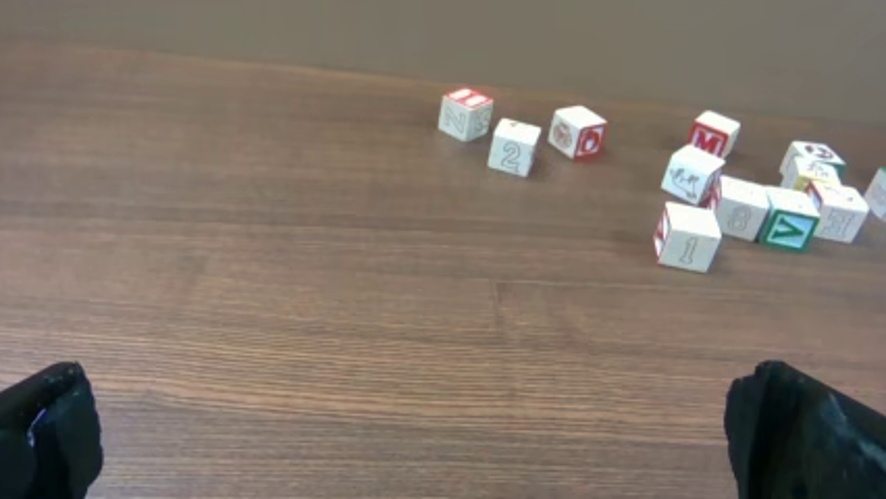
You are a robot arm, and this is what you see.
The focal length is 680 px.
To slide the teal-printed cube at x=791, y=223 away from the red-printed cube at x=464, y=113, which way do I push it, left or right, from the camera's view?
[A] right [B] left
[A]
After a 90-degree counterclockwise rotation of the image, is the teal-printed cube at x=791, y=223 positioned above or below the red-printed cube at x=464, y=113?
[A] above [B] below
[A]
A horizontal line sweeps down the photo from the top edge. Which of the red-printed cube at x=464, y=113 or the teal-printed cube at x=791, y=223 does it touch first?
[A] the teal-printed cube [B] the red-printed cube
[B]
